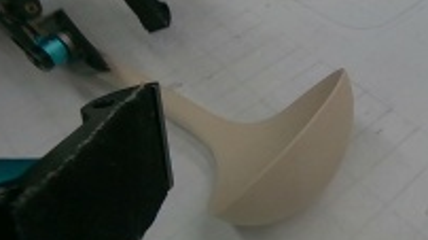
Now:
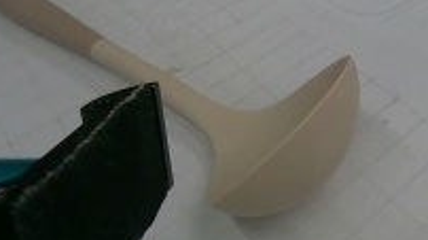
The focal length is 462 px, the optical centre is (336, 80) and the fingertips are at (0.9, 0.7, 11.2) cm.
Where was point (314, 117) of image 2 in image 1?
[311, 128]
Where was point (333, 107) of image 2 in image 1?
[329, 117]
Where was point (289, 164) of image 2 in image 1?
[288, 174]
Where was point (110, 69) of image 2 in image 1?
[113, 85]
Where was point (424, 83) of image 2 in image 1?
[417, 94]
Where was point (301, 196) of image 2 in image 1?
[300, 204]
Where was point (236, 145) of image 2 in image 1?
[237, 156]
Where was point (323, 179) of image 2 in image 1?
[320, 187]
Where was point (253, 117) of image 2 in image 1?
[253, 129]
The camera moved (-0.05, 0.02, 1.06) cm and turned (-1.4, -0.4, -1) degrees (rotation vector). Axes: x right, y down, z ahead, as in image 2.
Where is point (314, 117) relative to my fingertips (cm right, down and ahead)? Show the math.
Match in image 1: (311, 128)
Lens distortion: small
Without the rotation = (311, 128) rotated by (1.4, 0.4, 1) degrees = (314, 116)
Shift in y = 116 - 117 = -1 px, too small to triangulate
Depth ~ 16.8 cm
Right of the camera = (x - centre x) * depth / focal length = (314 - 336) * 16.8 / 462 = -0.8 cm
Down from the camera = (y - centre y) * depth / focal length = (117 - 80) * 16.8 / 462 = 1.3 cm
From the fingertips = (right, down, depth) - fingertips = (-0.8, 1.3, 16.8) - (0.9, 0.7, 11.2) = (-1.7, 0.6, 5.6) cm
Would closing now pinch that exact spot? no
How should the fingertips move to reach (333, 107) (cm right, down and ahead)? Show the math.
Match in image 1: (329, 117)
Lens distortion: small
Without the rotation = (329, 117) rotated by (1.4, 0.4, 1) degrees = (332, 106)
Shift in x = 332 - 333 = -1 px, too small to triangulate
Depth ~ 17.6 cm
Right of the camera = (x - centre x) * depth / focal length = (333 - 336) * 17.6 / 462 = -0.1 cm
Down from the camera = (y - centre y) * depth / focal length = (107 - 80) * 17.6 / 462 = 1.0 cm
From the fingertips = (right, down, depth) - fingertips = (-0.1, 1.0, 17.6) - (0.9, 0.7, 11.2) = (-1.0, 0.3, 6.4) cm
Would closing now pinch that exact spot? no
